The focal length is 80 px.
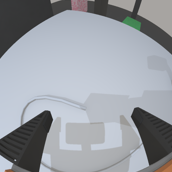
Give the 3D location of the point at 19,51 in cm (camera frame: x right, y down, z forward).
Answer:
(-20.6, -10.7, 18.8)

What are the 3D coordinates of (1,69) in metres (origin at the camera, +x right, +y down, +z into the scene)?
(-0.266, -0.052, 0.164)

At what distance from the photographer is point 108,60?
173 mm

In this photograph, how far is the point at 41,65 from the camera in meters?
0.17

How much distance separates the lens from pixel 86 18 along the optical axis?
10.28 inches

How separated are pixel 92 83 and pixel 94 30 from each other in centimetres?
17.9

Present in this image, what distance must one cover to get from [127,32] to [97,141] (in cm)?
32.7

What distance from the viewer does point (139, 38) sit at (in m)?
0.22

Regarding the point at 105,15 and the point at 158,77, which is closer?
the point at 158,77

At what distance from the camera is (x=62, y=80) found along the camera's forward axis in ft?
0.50

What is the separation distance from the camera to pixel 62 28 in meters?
0.23

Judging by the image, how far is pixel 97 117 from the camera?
12.9 cm

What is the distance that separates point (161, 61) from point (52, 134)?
349mm

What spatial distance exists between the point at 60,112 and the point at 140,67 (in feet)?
0.65

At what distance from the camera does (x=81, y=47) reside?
0.19 meters

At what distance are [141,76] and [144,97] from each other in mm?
48

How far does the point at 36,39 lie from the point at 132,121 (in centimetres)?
32.8

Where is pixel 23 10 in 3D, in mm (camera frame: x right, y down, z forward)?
(-312, -385, 211)

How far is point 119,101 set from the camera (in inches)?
5.49
